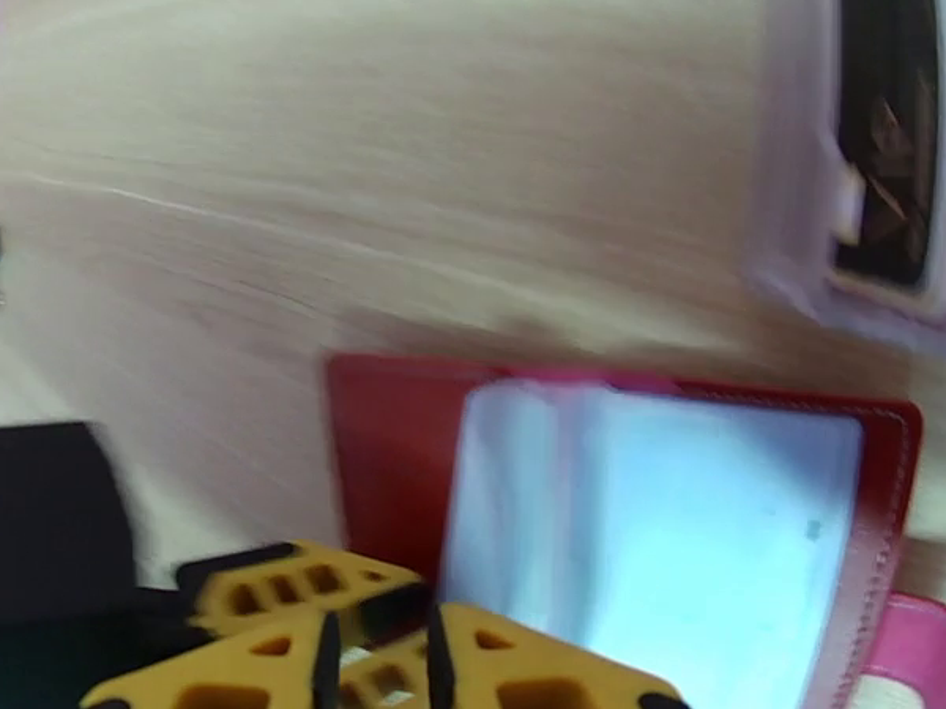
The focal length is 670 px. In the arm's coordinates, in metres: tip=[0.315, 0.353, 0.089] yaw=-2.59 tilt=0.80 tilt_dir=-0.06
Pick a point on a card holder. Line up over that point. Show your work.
Card holder: pixel (823, 460)
Spot straight below the gripper: (581, 502)
Offset right in the image ~ 0.055 m
Offset up in the image ~ 0.015 m
Image right, in the arm's axes = (cos(yaw), sin(yaw)) = (cos(-2.59), sin(-2.59)) = (-0.852, -0.524)
Image up, in the arm's axes = (-sin(yaw), cos(yaw)) = (0.524, -0.852)
Move = offset right * image right + offset up * image up = 0.055 * (-0.852, -0.524) + 0.015 * (0.524, -0.852) = (-0.039, -0.042) m
Target = tip + move = (0.315, 0.353) + (-0.039, -0.042) = (0.276, 0.311) m
Distance to move = sqrt((-0.039)**2 + (-0.042)**2) = 0.057 m
Lined up to begin with (within 0.02 m)? 0.057 >= 0.02, so no
